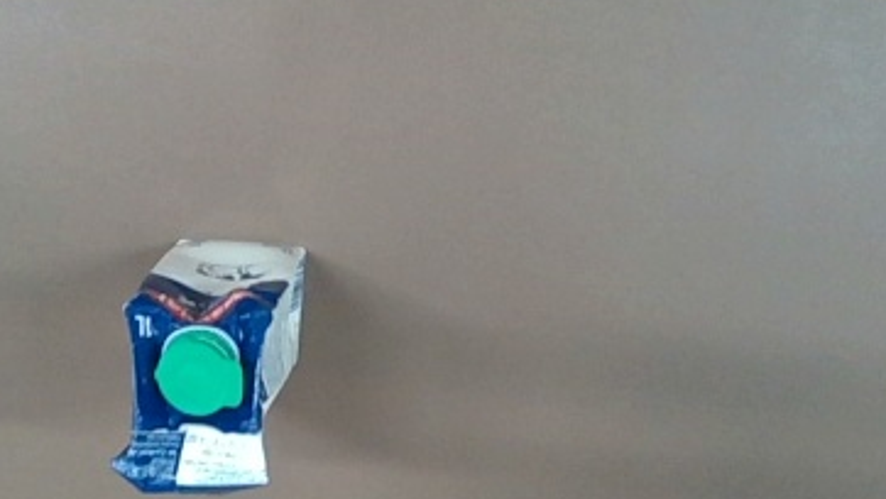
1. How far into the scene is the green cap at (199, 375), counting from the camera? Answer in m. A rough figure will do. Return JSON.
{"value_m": 0.40}
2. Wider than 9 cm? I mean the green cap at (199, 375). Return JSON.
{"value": false}
